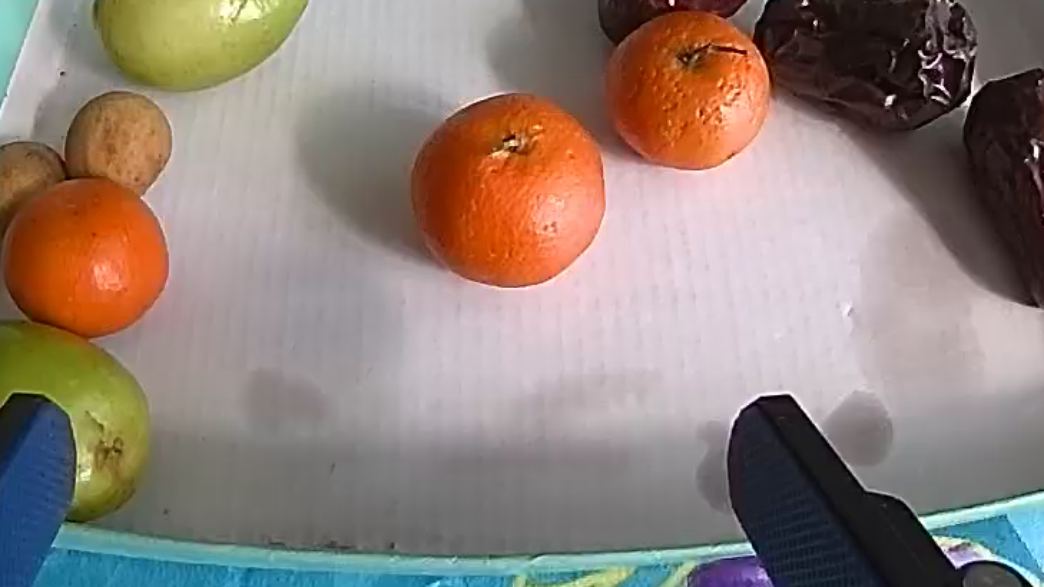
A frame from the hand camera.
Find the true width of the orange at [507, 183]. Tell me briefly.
Something like 3.8 centimeters.

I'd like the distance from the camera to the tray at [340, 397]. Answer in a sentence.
It's about 17.6 centimeters away.

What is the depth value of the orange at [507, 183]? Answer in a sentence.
I'd say 16.3 centimeters.

